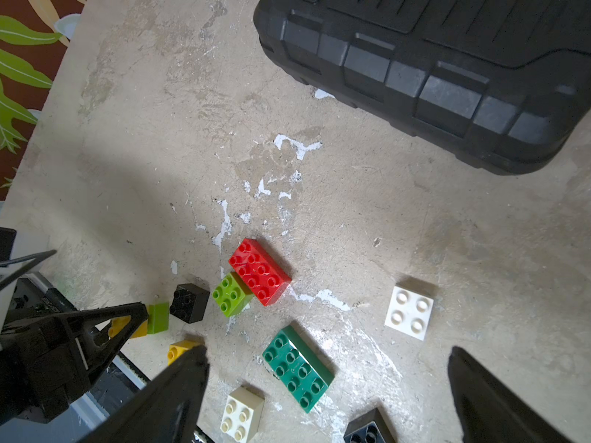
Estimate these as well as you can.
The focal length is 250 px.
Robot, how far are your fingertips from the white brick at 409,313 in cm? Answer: ~13.2 centimeters
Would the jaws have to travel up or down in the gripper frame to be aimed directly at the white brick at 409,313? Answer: down
